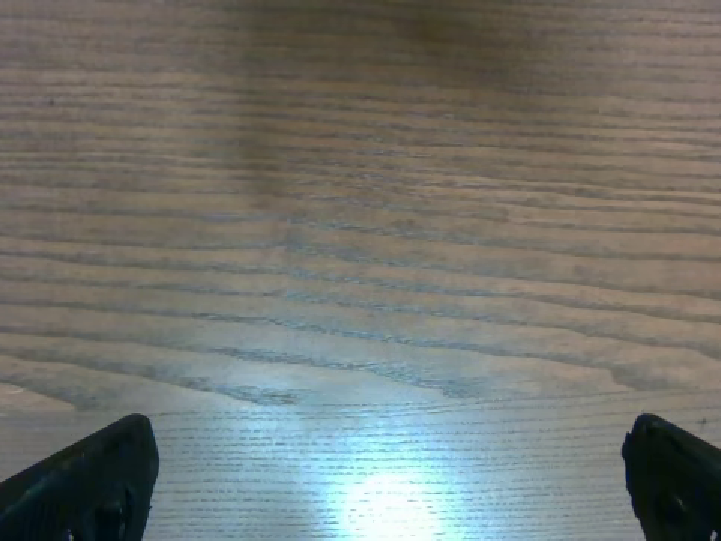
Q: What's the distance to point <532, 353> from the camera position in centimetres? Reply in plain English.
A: Approximately 21.9 centimetres.
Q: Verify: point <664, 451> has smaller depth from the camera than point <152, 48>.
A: Yes
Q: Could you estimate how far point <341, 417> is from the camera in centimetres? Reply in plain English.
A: Its depth is about 22.0 centimetres.
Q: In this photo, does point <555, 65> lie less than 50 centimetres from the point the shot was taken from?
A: Yes
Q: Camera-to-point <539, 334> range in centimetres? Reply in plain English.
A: Around 21.8 centimetres.
